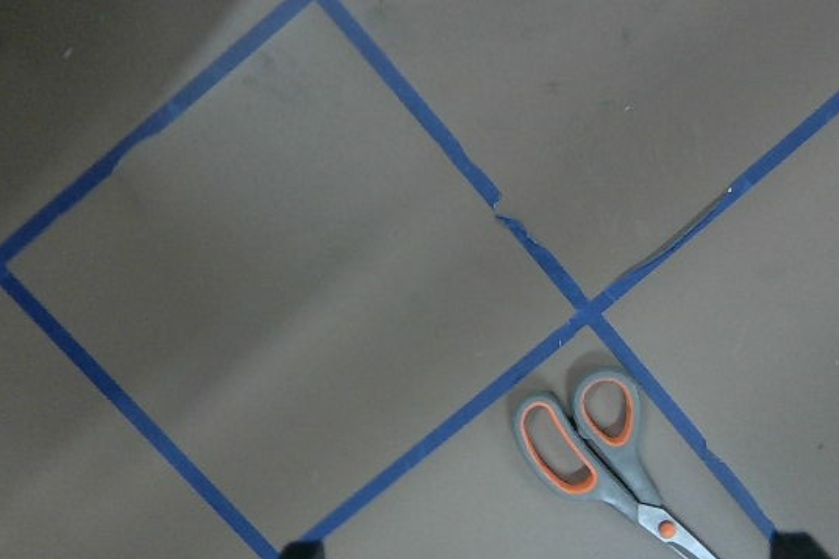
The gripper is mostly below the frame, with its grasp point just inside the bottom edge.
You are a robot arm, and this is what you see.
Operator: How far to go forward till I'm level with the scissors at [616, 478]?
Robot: 0.268 meters
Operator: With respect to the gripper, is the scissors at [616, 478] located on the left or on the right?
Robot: right
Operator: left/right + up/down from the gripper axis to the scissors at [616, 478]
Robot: 0.062 meters right and 0.084 meters down
